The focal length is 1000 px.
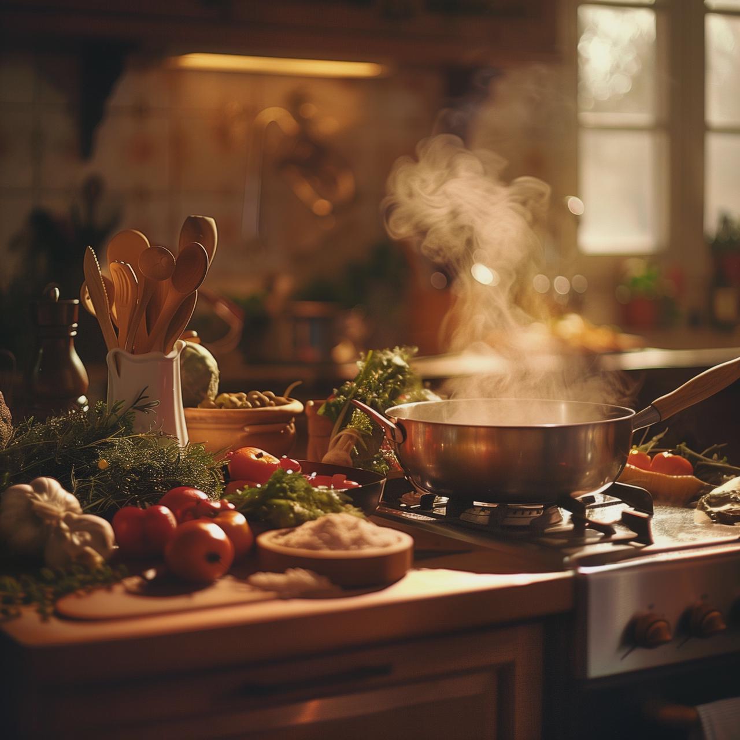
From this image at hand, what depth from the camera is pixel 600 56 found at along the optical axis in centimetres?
465

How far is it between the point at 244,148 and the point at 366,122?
54 cm

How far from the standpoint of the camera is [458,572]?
3.32 ft

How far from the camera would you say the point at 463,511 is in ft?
3.99

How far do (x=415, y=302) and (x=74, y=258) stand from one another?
1.40m

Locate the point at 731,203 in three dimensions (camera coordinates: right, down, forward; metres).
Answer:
(1.80, -0.83, 4.96)

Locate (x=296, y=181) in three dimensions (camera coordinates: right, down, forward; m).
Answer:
(-0.30, -0.77, 4.04)

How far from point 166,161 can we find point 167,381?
270 centimetres

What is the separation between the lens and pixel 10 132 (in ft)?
12.0

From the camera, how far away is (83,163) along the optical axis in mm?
3756

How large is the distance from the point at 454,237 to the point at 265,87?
6.80 feet

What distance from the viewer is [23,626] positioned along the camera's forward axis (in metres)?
0.84

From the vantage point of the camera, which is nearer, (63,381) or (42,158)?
(63,381)

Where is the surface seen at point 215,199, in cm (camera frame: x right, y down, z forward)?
(-61, -68, 395)

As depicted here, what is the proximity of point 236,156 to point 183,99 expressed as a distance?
11.5 inches

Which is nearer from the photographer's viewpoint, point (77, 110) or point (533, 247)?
point (77, 110)

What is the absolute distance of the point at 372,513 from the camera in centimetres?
122

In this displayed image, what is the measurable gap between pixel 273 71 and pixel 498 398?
9.36 ft

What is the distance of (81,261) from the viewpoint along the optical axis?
10.7 feet

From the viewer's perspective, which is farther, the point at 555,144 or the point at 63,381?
the point at 555,144

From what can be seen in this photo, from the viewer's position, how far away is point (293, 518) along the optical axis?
3.54 ft

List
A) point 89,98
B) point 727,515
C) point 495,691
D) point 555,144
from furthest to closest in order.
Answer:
point 555,144 > point 89,98 > point 727,515 > point 495,691

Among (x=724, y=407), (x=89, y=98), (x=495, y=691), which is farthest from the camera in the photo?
(x=89, y=98)
